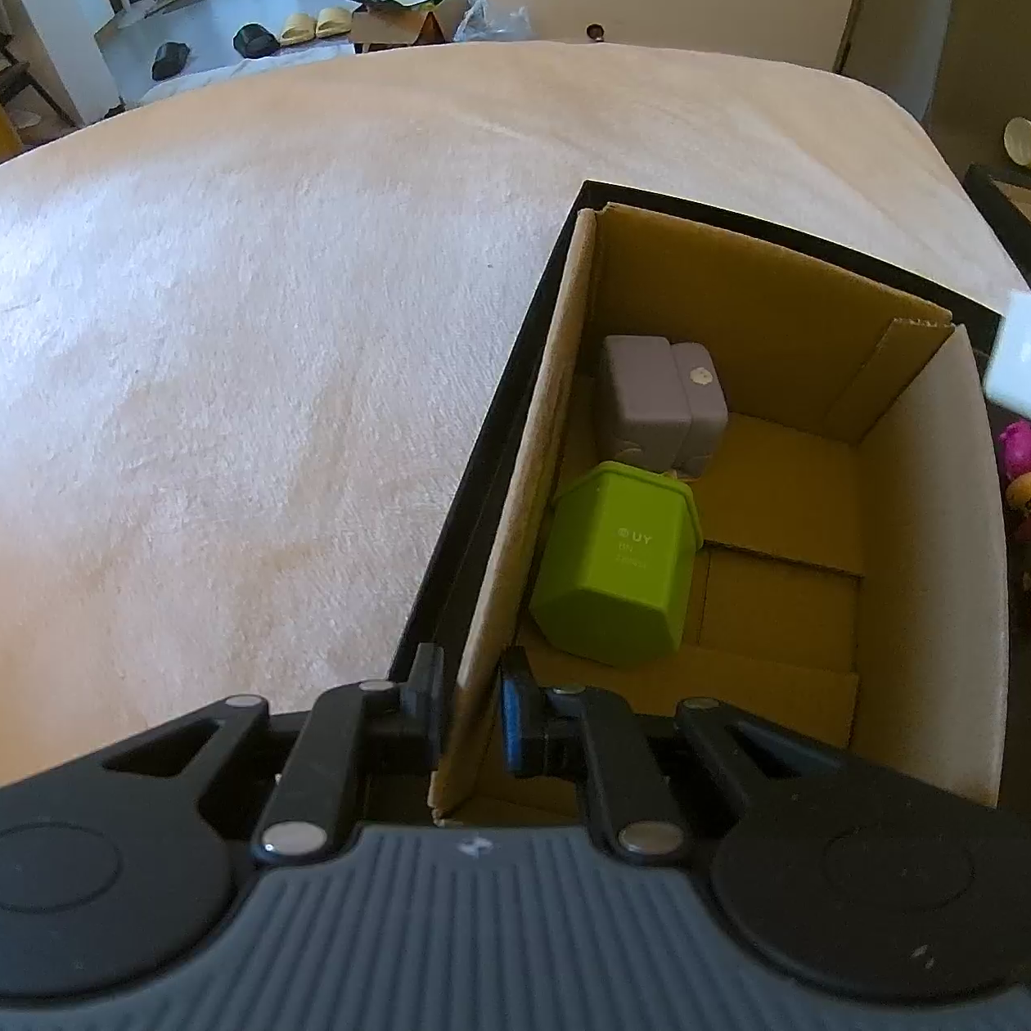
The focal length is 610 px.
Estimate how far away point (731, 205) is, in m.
0.305
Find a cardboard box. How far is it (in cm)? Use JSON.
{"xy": [848, 615], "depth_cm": 19.3}
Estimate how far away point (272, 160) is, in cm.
35.0
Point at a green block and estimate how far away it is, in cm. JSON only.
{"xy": [611, 589], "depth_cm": 16.3}
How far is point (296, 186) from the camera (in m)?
0.334
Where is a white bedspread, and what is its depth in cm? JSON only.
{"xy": [156, 397], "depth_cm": 26.8}
